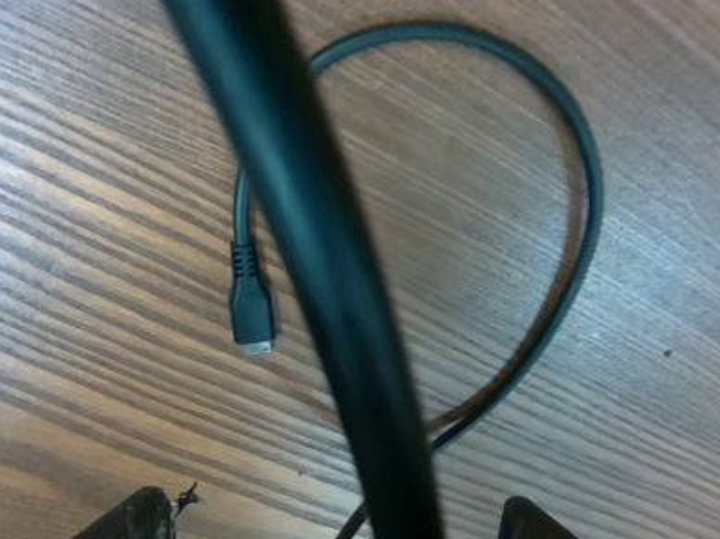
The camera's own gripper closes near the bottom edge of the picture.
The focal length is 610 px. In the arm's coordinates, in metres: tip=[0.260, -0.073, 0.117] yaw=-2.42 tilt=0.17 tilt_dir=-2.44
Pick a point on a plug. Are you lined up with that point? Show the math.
Plug: pixel (252, 306)
Where the gripper would land: (275, 240)
Error right in the image ≈ -0.009 m
Error up in the image ≈ -0.023 m
Image right, in the arm's axes = (cos(yaw), sin(yaw)) = (cos(-2.42), sin(-2.42)) = (-0.751, -0.661)
Image up, in the arm's axes = (-sin(yaw), cos(yaw)) = (0.661, -0.751)
Move = error right × image right + error up × image up = -0.009 × (-0.751, -0.661) + (-0.023) × (0.661, -0.751) = (-0.008, 0.023) m
Goal = tip + move = (0.260, -0.073) + (-0.008, 0.023) = (0.252, -0.050) m
Length of the move = √((-0.008)² + 0.023²) = 0.024 m
Lined up (within 0.02 m)? 0.024 ≥ 0.02, so no
